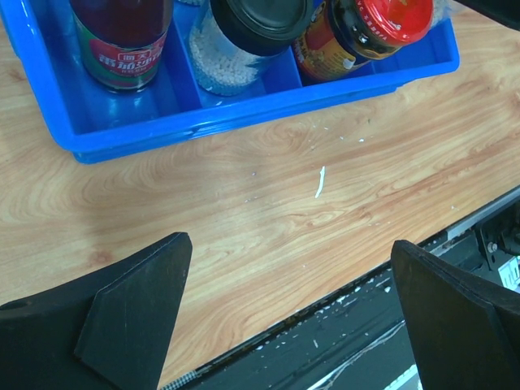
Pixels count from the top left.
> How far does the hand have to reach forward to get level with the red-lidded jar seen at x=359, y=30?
Approximately 152 mm.
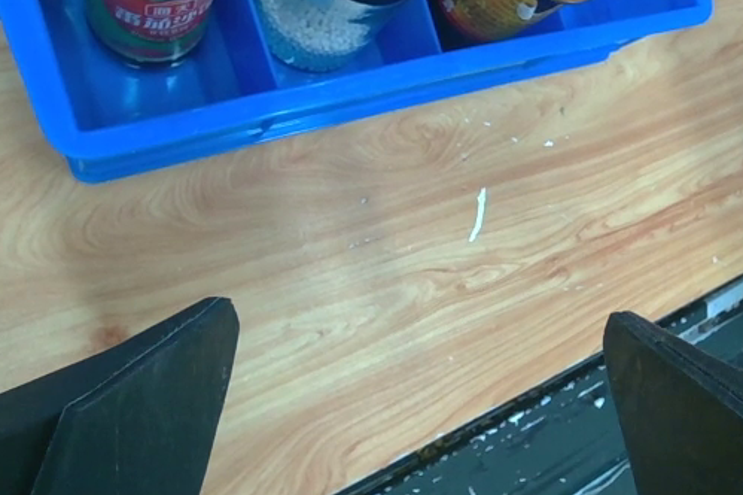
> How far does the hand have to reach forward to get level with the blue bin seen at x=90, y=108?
Approximately 148 mm.
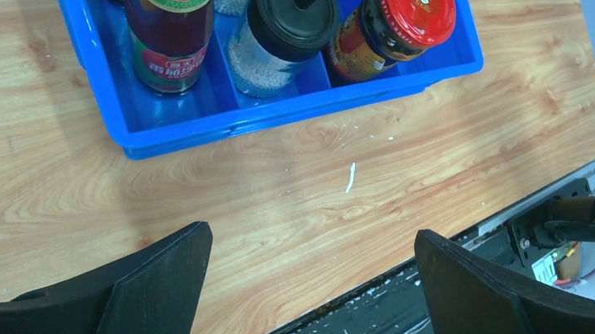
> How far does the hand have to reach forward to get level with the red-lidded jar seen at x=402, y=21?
Approximately 163 mm.
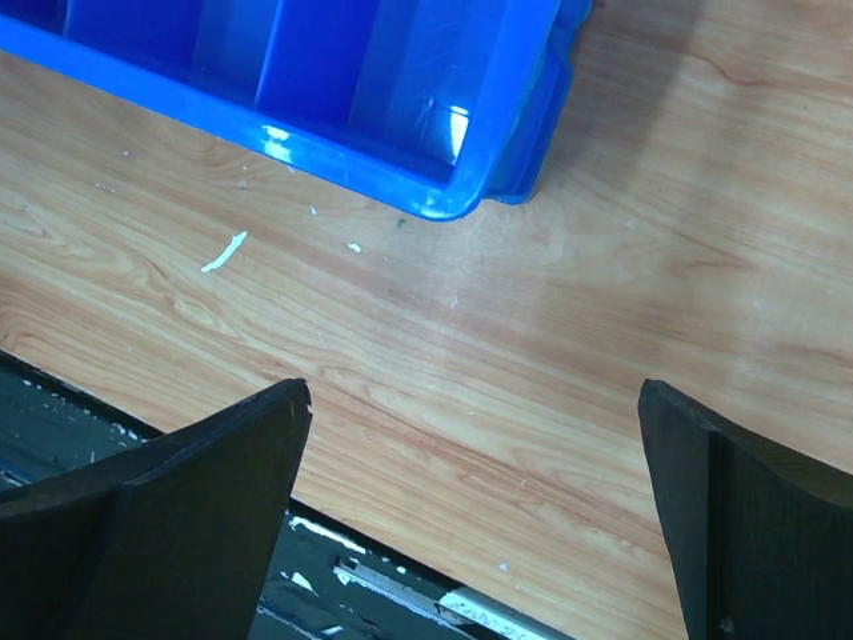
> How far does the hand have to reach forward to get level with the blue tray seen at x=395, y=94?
Approximately 143 mm.
